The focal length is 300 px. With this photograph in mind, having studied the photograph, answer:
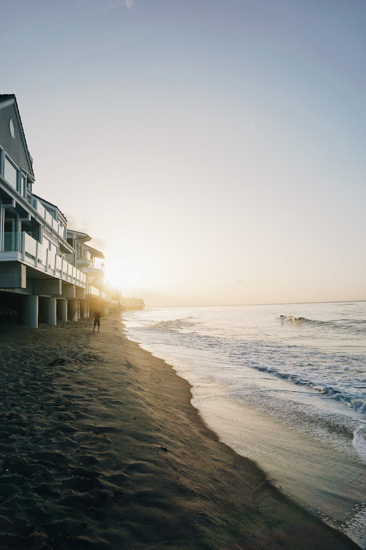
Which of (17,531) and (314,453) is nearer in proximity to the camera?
(17,531)

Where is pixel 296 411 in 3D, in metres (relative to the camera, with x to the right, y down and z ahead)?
(3.14, 3.78, 8.27)

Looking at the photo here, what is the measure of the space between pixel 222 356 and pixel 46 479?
14.3 meters

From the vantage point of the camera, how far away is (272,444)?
615 centimetres

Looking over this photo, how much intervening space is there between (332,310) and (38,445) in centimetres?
8653

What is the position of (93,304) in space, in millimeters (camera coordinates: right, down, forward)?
(-16076, 5256, 53688)

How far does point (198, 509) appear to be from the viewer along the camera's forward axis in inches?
142

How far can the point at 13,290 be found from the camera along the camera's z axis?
55.2 ft

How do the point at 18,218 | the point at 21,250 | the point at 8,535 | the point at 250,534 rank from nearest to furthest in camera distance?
1. the point at 8,535
2. the point at 250,534
3. the point at 21,250
4. the point at 18,218

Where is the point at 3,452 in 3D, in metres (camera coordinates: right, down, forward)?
(-2.53, 2.50, 4.21)

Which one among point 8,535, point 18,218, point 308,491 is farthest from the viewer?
point 18,218

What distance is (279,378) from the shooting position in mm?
12242

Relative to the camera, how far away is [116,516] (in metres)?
3.26

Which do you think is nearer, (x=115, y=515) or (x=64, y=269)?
(x=115, y=515)

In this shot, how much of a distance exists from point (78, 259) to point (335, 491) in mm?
42991

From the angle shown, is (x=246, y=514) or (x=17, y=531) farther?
(x=246, y=514)

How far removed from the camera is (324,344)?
22.8 metres

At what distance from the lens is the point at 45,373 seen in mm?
8750

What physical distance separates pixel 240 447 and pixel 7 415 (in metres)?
4.48

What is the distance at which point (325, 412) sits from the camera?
8.27 meters

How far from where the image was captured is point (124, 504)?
3.46m

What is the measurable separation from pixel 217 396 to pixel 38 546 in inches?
288

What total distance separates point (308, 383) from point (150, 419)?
7656mm
